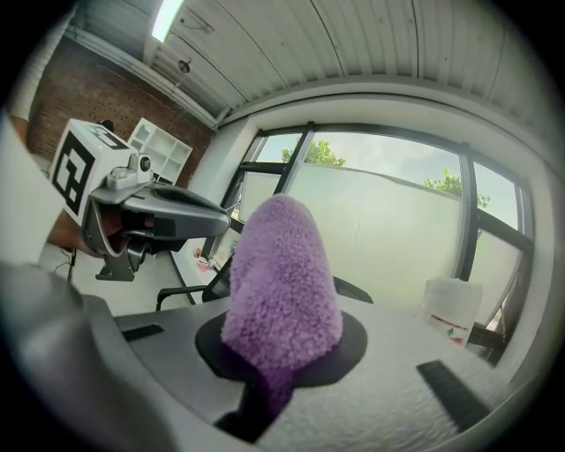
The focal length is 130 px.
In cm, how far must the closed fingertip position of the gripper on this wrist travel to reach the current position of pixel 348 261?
105.5

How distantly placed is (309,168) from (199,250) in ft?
6.249

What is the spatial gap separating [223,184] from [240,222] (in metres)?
0.676

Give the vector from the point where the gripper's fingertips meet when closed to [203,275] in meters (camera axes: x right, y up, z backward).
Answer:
(-0.970, -0.574, -1.306)

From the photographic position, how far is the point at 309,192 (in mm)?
1314

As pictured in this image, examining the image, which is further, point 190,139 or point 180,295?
point 190,139

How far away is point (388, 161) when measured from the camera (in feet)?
3.244

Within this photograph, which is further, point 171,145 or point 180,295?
point 171,145

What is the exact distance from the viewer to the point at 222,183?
180.2 cm

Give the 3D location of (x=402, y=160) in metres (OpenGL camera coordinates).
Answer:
(1.086, 0.590, -0.924)

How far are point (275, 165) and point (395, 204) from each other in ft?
4.324

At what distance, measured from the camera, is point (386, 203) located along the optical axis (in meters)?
0.929

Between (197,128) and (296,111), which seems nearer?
(296,111)

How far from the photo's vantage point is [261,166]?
1.673m

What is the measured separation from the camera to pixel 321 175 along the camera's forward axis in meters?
1.287

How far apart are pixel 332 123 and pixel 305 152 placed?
0.499 metres

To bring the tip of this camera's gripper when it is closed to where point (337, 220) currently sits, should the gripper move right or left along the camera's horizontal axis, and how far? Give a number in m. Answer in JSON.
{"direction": "right", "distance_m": 0.469}

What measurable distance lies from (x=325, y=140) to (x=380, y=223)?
44.23 inches

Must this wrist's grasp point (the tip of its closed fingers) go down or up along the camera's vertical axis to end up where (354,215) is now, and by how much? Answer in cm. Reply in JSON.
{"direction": "up", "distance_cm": 12.2}

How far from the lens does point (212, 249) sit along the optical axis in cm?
188.0

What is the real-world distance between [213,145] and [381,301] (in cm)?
330.7

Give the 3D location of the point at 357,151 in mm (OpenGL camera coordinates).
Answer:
(751, 743, -1165)

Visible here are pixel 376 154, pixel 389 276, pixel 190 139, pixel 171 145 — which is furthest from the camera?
pixel 190 139

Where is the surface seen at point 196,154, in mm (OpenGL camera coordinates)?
(-1773, 1414, -2228)

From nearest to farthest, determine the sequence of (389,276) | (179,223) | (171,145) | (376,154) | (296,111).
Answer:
(179,223)
(389,276)
(376,154)
(296,111)
(171,145)

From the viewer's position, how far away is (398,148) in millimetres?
953

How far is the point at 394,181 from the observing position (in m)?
0.919
